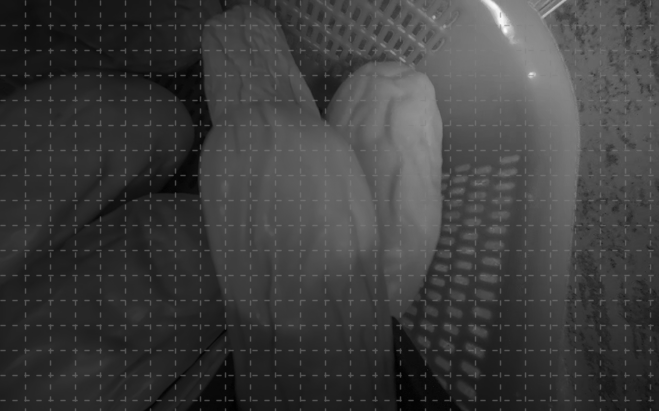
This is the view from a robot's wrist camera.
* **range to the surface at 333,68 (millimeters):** 166
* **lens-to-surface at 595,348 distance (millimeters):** 250
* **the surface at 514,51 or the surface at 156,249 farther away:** surface at 514,51
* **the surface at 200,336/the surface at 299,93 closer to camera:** surface at 200,336
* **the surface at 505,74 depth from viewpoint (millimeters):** 117
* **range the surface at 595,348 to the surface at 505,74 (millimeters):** 319
